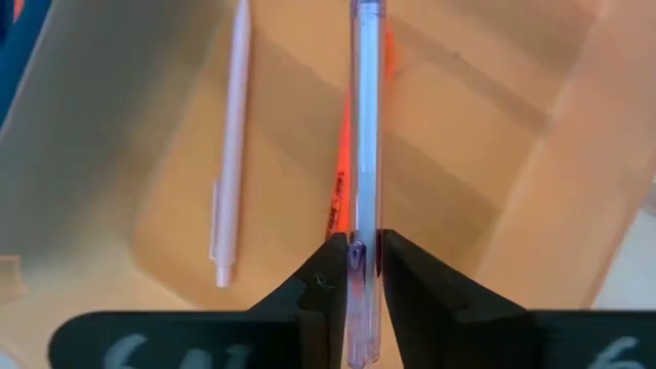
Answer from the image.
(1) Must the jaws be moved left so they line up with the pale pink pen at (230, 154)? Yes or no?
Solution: Yes.
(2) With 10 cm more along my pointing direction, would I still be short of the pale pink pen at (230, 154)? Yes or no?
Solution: No.
